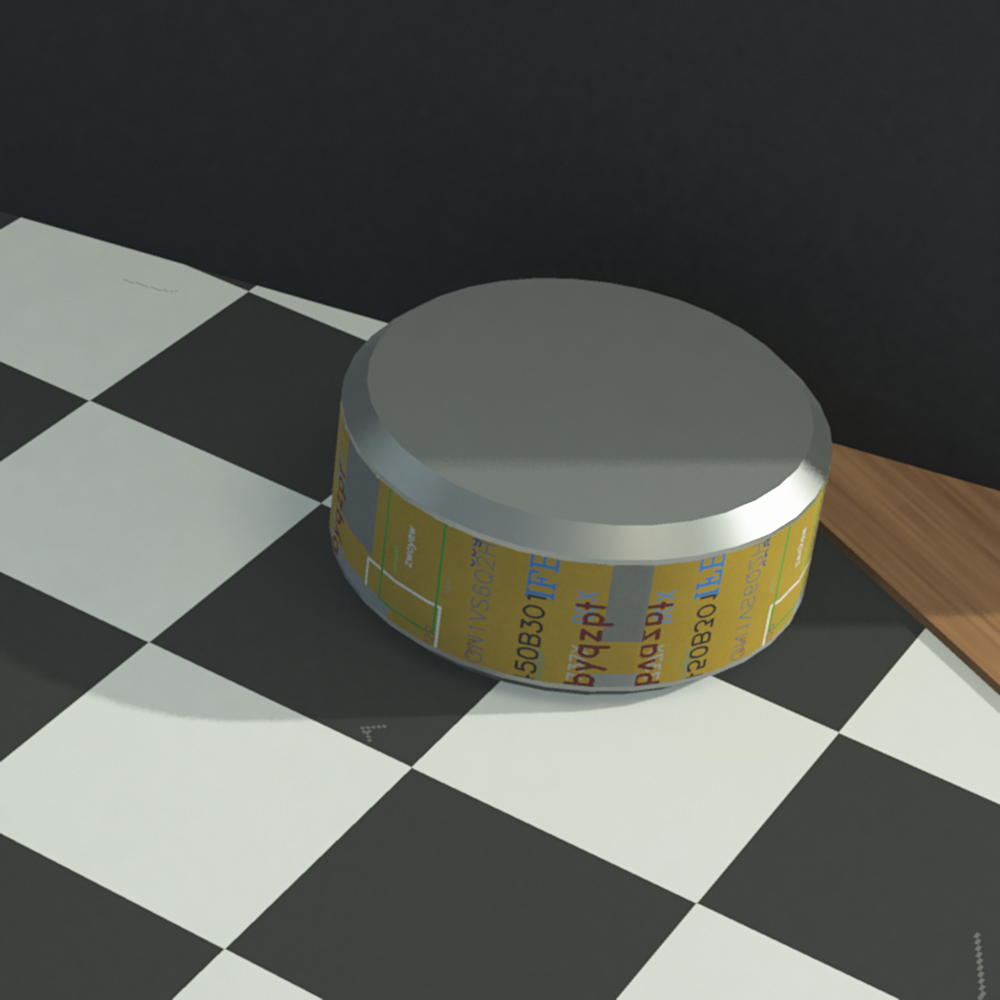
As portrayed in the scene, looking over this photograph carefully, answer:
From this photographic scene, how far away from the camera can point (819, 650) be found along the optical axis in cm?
50.2

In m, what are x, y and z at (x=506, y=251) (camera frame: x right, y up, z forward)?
(0.001, 0.048, 0.556)

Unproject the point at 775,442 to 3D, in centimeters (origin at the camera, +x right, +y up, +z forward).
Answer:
(4.7, 1.0, 49.0)

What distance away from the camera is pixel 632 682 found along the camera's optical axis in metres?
0.48

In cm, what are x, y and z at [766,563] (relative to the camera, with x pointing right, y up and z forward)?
(4.4, -1.1, 47.9)

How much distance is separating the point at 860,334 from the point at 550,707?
0.10m

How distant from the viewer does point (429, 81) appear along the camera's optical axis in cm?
54.3

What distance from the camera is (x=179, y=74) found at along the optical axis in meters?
0.56

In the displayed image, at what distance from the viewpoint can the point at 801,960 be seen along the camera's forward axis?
43.7cm

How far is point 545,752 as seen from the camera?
1.545ft

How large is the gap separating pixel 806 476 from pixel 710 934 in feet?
0.28

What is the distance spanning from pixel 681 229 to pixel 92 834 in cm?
17.1

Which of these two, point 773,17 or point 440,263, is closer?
point 773,17

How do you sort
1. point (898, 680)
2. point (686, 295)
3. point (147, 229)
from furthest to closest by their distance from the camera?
1. point (147, 229)
2. point (686, 295)
3. point (898, 680)

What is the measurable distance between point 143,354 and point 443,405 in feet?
0.30

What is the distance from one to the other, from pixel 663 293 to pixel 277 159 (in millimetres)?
81

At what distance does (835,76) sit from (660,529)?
9.9 cm

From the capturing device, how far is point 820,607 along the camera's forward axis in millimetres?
512

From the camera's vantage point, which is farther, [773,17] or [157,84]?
[157,84]

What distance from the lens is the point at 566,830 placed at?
0.46 meters

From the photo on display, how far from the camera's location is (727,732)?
48.0cm

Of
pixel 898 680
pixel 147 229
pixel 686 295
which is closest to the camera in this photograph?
pixel 898 680

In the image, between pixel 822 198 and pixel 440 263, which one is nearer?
pixel 822 198
